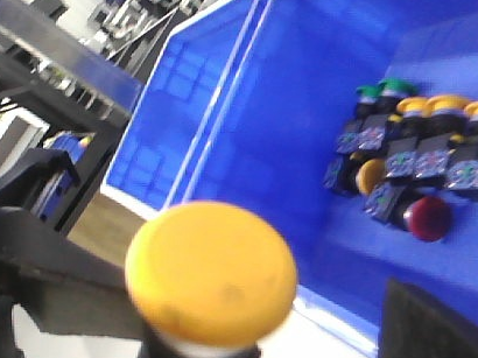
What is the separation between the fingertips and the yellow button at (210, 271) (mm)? Distance is 13 mm.
